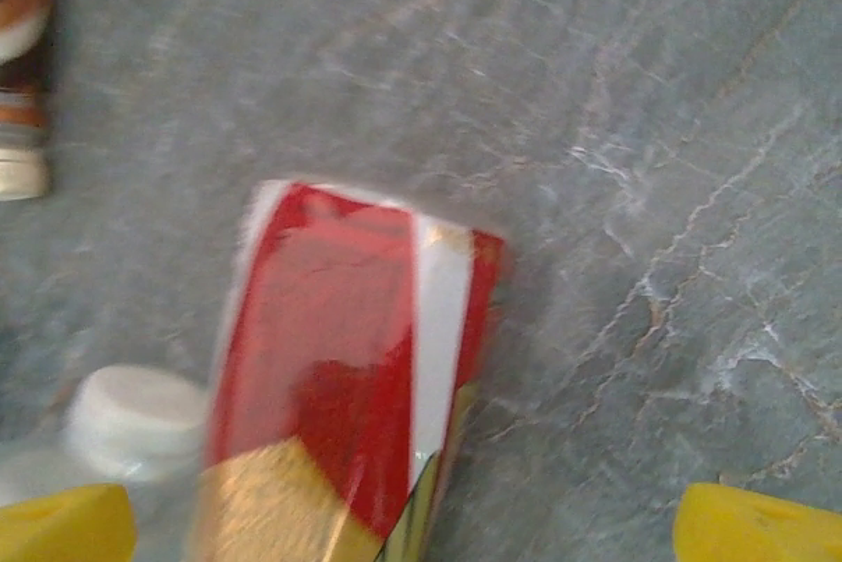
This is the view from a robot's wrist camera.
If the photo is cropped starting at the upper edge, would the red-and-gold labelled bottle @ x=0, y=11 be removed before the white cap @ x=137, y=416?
Yes
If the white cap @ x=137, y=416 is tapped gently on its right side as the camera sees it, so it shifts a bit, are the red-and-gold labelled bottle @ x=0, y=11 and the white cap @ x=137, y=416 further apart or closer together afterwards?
Closer together
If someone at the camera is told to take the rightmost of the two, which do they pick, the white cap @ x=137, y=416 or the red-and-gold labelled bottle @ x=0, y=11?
The white cap
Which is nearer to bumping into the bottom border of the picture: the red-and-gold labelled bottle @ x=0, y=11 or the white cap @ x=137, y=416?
The white cap
